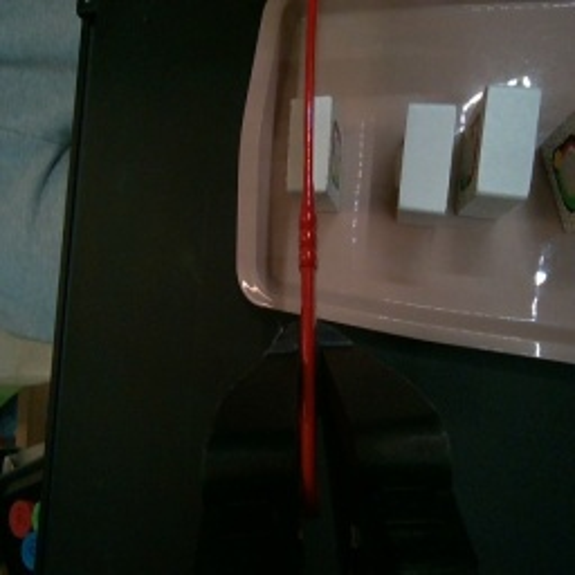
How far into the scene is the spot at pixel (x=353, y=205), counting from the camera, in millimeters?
Approximately 208 millimeters

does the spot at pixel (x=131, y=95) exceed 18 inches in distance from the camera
No

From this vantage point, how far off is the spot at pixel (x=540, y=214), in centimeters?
Approximately 18.5 centimeters

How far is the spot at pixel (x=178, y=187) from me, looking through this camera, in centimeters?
Approximately 23.9 centimeters

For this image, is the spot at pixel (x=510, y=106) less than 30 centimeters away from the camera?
Yes

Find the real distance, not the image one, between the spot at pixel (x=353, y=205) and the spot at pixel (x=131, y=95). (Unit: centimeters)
Approximately 17.4 centimeters

